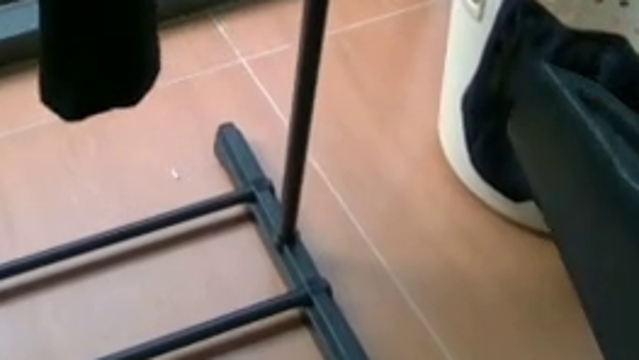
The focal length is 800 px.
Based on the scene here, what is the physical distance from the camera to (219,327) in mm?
829

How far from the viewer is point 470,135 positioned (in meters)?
0.906

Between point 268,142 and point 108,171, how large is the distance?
20.5cm

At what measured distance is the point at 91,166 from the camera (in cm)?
97.8

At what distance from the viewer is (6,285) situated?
0.851 meters

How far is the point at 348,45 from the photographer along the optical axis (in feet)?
3.839

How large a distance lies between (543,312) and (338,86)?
0.393 metres

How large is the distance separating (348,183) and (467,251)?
15.5cm

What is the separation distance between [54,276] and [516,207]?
0.538 metres

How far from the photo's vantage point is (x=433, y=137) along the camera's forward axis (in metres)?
1.085

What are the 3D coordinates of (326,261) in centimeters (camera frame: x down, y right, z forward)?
(9.0, 0.5, 90.9)

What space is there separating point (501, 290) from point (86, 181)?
1.628 ft

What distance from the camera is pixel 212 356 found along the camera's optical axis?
0.820m

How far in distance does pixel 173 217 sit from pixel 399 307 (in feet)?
0.890

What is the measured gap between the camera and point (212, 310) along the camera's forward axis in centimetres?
86.6

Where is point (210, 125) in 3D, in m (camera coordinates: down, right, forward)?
(-0.071, -0.141, 1.018)

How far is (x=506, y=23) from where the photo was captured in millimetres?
820

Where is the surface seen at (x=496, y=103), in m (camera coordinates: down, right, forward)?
(-0.081, 0.179, 0.866)
